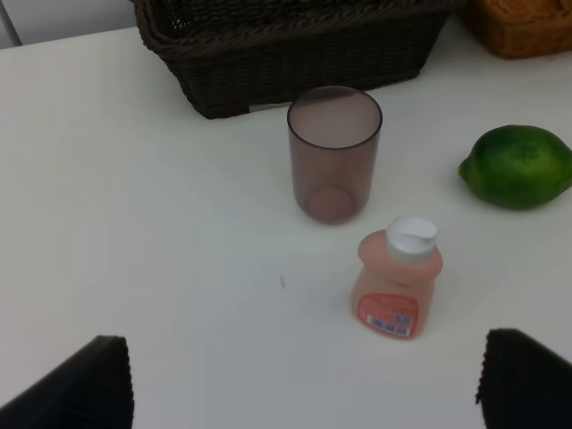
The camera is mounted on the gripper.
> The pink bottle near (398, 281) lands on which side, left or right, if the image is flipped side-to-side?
left
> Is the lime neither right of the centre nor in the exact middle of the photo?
no
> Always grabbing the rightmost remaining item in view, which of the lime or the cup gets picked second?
the cup
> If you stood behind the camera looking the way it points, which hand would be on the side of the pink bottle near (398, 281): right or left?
right
